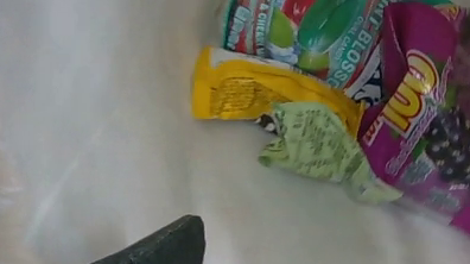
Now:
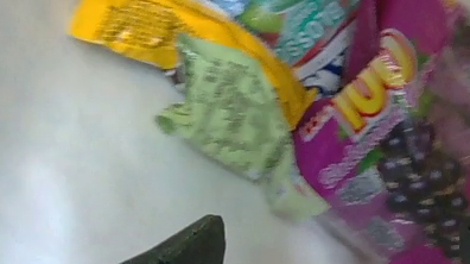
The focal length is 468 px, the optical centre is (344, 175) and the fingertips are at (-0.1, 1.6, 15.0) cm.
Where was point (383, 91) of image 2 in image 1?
[416, 97]
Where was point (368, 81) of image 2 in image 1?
[404, 92]
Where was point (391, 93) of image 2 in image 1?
[423, 97]
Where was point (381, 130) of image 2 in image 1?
[422, 125]
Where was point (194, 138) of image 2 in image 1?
[291, 166]
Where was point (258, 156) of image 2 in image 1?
[337, 166]
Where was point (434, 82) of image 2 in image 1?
[454, 77]
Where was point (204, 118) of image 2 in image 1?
[297, 152]
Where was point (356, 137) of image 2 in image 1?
[405, 134]
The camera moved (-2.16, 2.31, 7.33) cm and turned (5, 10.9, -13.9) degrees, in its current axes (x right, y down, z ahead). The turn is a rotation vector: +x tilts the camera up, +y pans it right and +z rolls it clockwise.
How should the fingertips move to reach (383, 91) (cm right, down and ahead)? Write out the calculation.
In image 1: (416, 97)
Lens distortion: small
With the camera's turn undone = (416, 97) rotated by (-5, -10.9, 13.9) degrees = (338, 147)
Parallax in y = 147 - 91 = 56 px
Pixels from centre = 147 - 175 = -28 px
Depth = (focal length · move down - pixels from centre · move ahead) / parallax = (468 · 2.31 - (-28) · 7.33) / 56 = (1081.08 - (-205.24)) / 56 = 1286.32 / 56 = 23.0 cm
Right of the camera = (x - centre x) · depth / focal length = (383 - 344) · 23.0 / 468 = 1.9 cm
Down from the camera = (y - centre y) · depth / focal length = (91 - 175) · 23.0 / 468 = -4.1 cm
From the fingertips = (right, down, depth) - fingertips = (1.9, -4.1, 23.0) - (-0.1, 1.6, 15.0) = (2.0, -5.7, 8.0) cm
Would closing now pinch that exact spot? no
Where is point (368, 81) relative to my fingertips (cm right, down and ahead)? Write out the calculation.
In image 1: (404, 92)
Lens distortion: small
With the camera's turn undone = (404, 92) rotated by (-5, -10.9, 13.9) degrees = (328, 140)
Parallax in y = 140 - 81 = 59 px
Pixels from centre = 140 - 175 = -35 px
Depth = (focal length · move down - pixels from centre · move ahead) / parallax = (468 · 2.31 - (-35) · 7.33) / 59 = (1081.08 - (-256.55)) / 59 = 1337.63 / 59 = 22.7 cm
Right of the camera = (x - centre x) · depth / focal length = (368 - 344) · 22.7 / 468 = 1.2 cm
Down from the camera = (y - centre y) · depth / focal length = (81 - 175) · 22.7 / 468 = -4.6 cm
From the fingertips = (right, down, depth) - fingertips = (1.2, -4.6, 22.7) - (-0.1, 1.6, 15.0) = (1.3, -6.2, 7.7) cm
Would closing now pinch that exact spot? no
